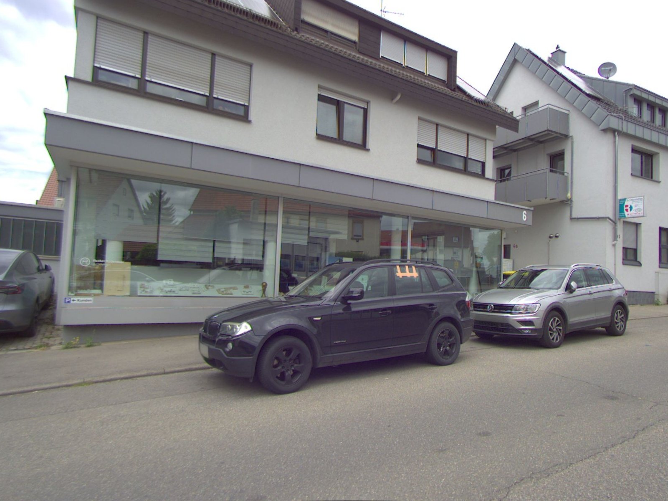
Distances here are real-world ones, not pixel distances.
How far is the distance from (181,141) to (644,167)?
20.7m

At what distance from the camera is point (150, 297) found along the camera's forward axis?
8569 mm

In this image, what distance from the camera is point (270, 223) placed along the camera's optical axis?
10.5 meters

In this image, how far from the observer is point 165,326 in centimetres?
891

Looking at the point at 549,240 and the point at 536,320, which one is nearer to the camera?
the point at 536,320

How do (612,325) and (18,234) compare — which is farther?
(18,234)

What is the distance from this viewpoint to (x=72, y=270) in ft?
31.3

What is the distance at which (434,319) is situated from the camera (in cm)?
663

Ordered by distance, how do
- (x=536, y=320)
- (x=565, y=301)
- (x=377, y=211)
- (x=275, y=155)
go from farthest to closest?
(x=377, y=211), (x=275, y=155), (x=565, y=301), (x=536, y=320)

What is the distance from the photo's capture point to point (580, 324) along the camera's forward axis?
8440mm

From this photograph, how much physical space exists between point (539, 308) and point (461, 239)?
608cm

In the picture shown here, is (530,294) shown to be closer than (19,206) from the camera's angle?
Yes

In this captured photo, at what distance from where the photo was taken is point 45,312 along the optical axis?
10043 mm

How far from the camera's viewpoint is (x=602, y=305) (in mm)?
8910

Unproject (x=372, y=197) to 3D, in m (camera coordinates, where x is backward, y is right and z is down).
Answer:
(-10.29, 0.97, -1.28)

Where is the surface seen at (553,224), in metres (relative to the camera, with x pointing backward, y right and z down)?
(-18.59, 10.18, -1.15)

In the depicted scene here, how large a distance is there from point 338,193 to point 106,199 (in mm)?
4937

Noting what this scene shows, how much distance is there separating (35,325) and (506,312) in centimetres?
981

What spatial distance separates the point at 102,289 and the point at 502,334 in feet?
30.7

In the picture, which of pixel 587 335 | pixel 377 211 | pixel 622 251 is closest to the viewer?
pixel 587 335

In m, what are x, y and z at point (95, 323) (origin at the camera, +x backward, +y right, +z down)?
(-8.29, -4.66, 1.37)

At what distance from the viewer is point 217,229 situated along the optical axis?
974cm

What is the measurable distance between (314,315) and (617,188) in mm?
17256
